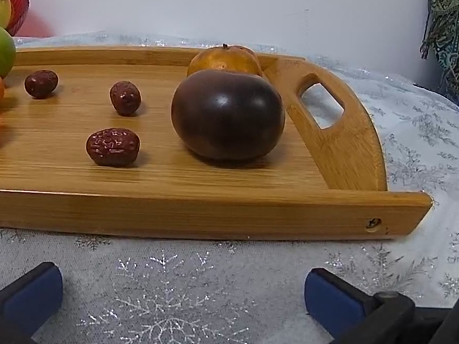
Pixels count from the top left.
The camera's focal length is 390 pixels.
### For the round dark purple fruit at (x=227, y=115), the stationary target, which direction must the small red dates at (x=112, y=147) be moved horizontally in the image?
Right.

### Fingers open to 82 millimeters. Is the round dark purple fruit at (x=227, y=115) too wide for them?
No.

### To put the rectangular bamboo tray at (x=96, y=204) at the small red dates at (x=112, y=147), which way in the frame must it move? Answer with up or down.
Up.

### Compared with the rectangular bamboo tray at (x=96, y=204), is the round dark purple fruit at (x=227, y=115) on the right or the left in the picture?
Right.

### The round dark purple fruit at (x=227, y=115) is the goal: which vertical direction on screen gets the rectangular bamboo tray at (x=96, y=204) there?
Up.

